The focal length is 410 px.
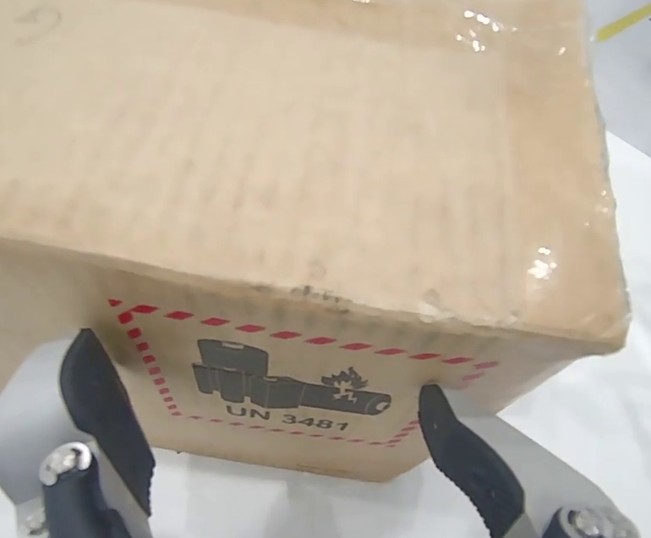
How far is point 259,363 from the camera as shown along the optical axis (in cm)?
11.0

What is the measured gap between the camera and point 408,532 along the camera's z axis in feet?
0.641

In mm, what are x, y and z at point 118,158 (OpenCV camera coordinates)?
(-46, -24, 91)

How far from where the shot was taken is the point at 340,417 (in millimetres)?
138

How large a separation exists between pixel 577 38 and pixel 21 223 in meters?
0.155

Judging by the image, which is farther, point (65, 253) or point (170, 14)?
point (170, 14)

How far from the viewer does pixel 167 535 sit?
0.574 feet

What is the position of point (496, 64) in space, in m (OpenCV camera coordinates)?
(0.047, -0.056, 0.123)

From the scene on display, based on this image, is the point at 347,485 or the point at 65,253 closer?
the point at 65,253

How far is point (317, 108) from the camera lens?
0.351ft

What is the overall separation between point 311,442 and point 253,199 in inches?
4.52

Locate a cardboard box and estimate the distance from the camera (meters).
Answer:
(174,148), 0.095 meters

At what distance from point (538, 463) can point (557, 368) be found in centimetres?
2.5

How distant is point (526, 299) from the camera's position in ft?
0.295

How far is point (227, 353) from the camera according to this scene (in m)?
0.107

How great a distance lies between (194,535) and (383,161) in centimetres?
19.0

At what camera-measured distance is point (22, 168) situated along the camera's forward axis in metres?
0.086

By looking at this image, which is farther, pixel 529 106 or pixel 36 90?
pixel 529 106
